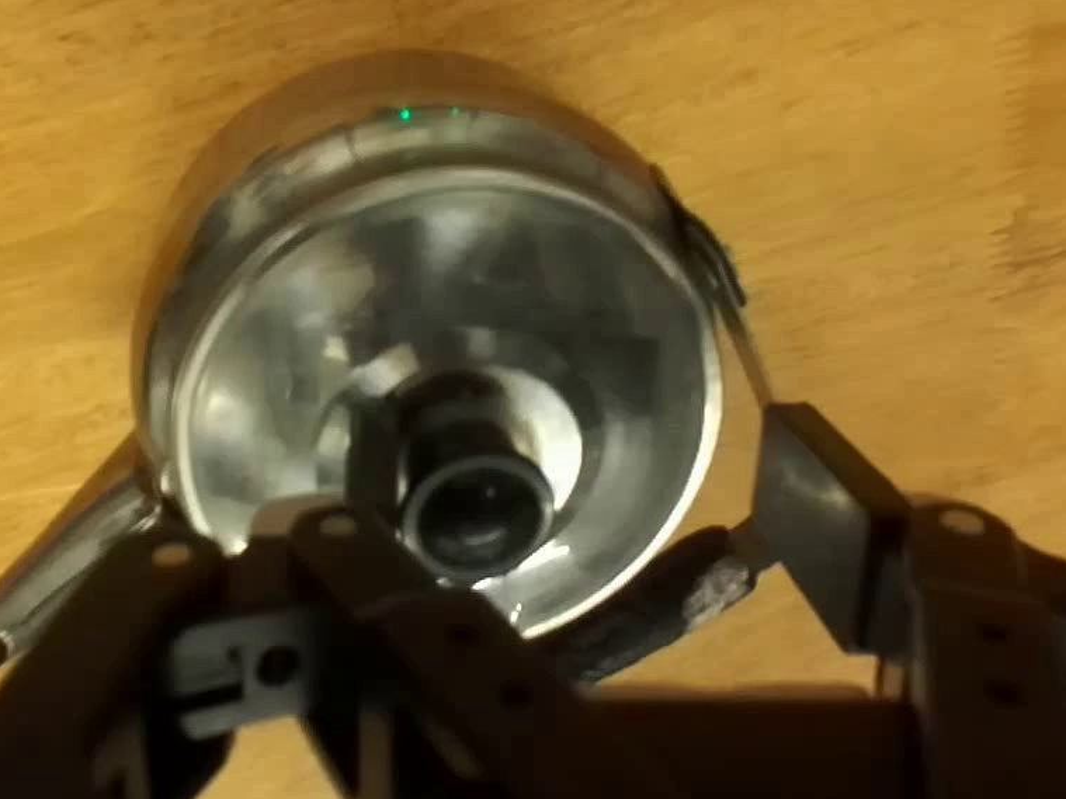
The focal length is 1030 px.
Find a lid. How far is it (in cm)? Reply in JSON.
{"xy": [451, 354], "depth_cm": 16.1}
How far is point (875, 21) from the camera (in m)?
0.234
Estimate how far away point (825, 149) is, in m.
0.246
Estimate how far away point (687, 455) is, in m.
0.178
